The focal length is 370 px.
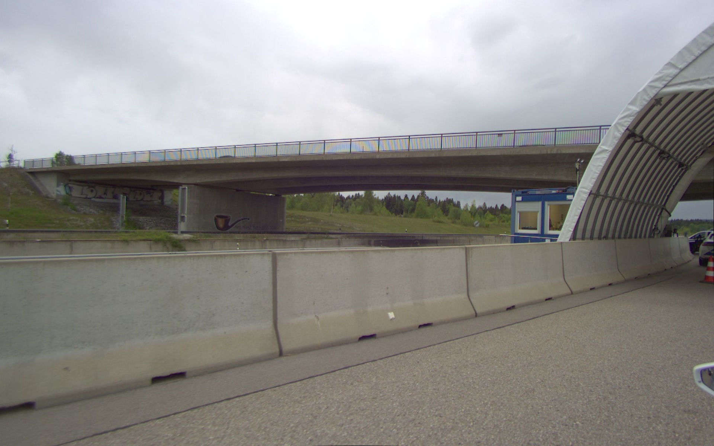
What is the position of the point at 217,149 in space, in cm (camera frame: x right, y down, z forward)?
(-1418, -724, 3646)

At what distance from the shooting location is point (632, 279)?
10.8 metres

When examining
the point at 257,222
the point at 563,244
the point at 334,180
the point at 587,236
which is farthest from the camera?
the point at 257,222

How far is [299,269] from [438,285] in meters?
2.47

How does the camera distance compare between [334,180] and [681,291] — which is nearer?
[681,291]

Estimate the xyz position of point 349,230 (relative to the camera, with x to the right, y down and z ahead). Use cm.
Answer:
(-163, 73, 5995)

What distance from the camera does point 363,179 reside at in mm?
37497

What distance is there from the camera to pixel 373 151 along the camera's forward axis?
29541 millimetres

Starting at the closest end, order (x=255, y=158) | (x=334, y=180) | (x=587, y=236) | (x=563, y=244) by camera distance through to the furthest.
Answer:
1. (x=563, y=244)
2. (x=587, y=236)
3. (x=255, y=158)
4. (x=334, y=180)

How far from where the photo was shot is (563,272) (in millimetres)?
8431

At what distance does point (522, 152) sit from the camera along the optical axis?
24.9 m

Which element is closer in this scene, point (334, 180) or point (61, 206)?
point (334, 180)

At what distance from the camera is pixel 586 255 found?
9335mm

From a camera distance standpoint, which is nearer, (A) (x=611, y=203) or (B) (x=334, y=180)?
(A) (x=611, y=203)

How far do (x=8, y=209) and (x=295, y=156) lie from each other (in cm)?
3590

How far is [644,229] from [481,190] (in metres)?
22.5

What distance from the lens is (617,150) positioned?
10204mm

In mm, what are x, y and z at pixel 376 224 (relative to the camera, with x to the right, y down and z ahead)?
(3452, -198, 73062)

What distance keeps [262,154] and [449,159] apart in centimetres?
1716

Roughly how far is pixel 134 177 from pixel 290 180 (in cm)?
2017

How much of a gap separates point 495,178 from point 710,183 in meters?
14.7

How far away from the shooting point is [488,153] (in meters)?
25.8

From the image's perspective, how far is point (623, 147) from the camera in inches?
415
